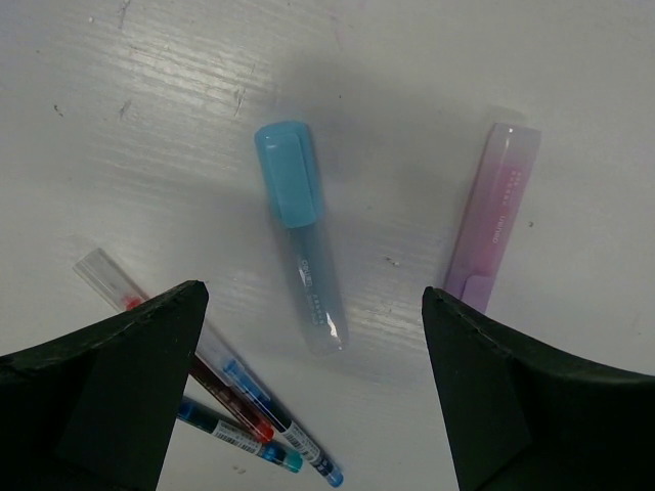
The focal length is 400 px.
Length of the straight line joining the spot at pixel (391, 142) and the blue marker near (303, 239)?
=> 6 cm
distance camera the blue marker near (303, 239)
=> 20 cm
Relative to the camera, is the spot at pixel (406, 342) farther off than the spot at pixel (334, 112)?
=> yep
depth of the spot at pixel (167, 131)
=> 18 cm
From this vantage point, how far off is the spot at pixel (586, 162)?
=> 20 cm
